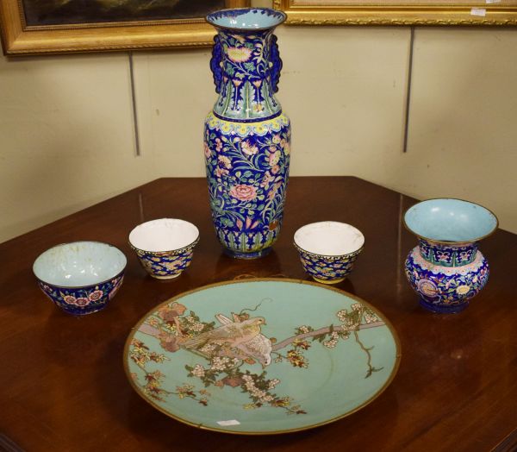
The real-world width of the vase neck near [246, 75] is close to 8cm.
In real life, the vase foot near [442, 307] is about 5cm long.
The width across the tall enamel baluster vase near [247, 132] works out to 11cm.
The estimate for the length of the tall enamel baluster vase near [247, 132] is 32cm.
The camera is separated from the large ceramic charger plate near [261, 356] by 142cm.
